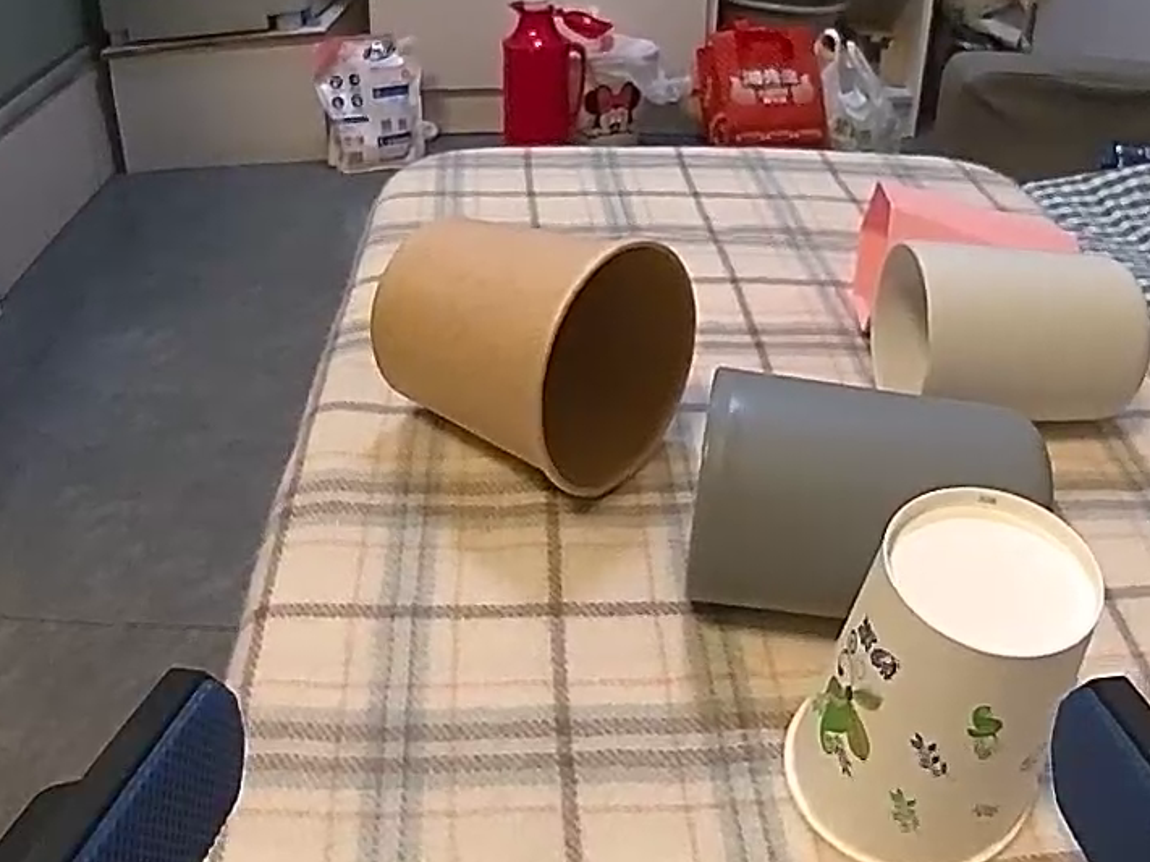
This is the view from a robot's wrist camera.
Which horizontal direction must the pink box at (901, 217) itself travel to be centred in the picture?
left
When the white printed cup at (919, 749) is moved over to the pink box at (901, 217), does it end up farther from the camera or closer to it?
farther
The brown paper cup at (541, 340) narrower than 20 centimeters? Yes or no?
yes
to bring the grey cup at (811, 471) to the pink box at (901, 217), closer to camera or farther from camera?
farther
quick one: does the pink box at (901, 217) move right or left to get to the brown paper cup at (541, 340)?
left
In which horizontal direction must the white printed cup at (919, 749) be translated to be centred in the frame?
left
